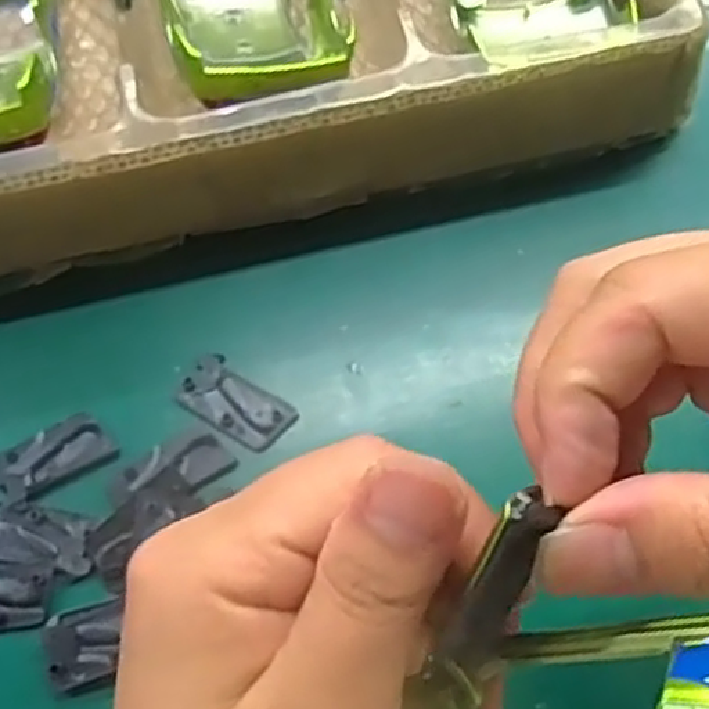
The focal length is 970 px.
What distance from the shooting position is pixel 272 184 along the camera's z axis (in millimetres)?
287

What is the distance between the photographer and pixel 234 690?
154 millimetres

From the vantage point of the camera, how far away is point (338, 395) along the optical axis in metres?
0.29

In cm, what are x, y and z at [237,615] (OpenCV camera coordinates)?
(-1.9, 4.2, 15.7)

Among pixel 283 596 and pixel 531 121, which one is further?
pixel 531 121

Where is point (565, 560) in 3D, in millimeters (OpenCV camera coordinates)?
(32, 32, 147)

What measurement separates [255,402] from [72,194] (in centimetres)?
7.8

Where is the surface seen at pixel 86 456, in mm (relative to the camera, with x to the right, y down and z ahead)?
(-77, 29, 282)

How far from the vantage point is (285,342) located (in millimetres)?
299

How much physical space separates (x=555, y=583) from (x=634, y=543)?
0.045 ft

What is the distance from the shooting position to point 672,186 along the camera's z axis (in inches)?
12.33

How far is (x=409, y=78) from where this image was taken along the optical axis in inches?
10.55

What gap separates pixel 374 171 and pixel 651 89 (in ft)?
0.28

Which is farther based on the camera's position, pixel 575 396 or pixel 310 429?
pixel 310 429

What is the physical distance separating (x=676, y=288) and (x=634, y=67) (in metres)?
0.16

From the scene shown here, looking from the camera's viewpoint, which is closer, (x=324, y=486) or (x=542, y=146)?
(x=324, y=486)

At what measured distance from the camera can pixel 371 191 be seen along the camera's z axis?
295 millimetres

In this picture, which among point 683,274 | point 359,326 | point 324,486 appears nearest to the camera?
point 683,274

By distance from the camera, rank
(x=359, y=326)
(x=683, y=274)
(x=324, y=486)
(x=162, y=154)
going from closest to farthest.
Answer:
(x=683, y=274) → (x=324, y=486) → (x=162, y=154) → (x=359, y=326)

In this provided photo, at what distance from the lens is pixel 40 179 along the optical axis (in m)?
0.27

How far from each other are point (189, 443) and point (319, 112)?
101 mm

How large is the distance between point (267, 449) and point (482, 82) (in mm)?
121

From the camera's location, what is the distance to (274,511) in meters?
0.16
